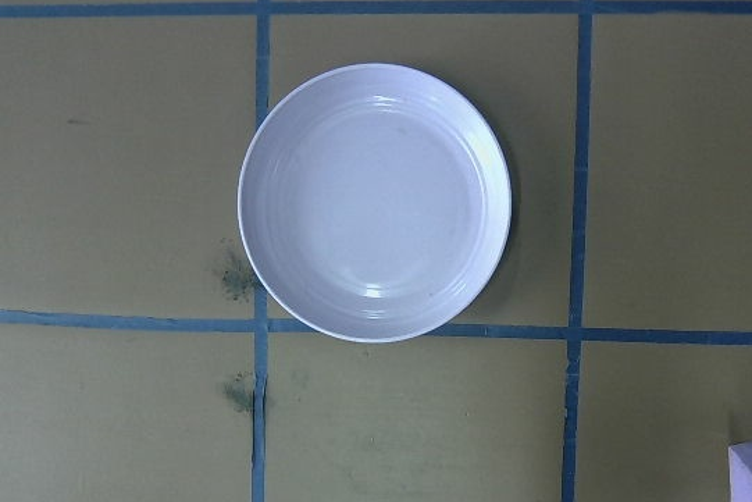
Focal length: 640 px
> Judging by the image, how wide do you think the plate is in millimetres? Return JSON.
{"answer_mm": 197}
> How far from the camera would you say the plate is in millimetres? Return JSON.
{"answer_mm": 482}
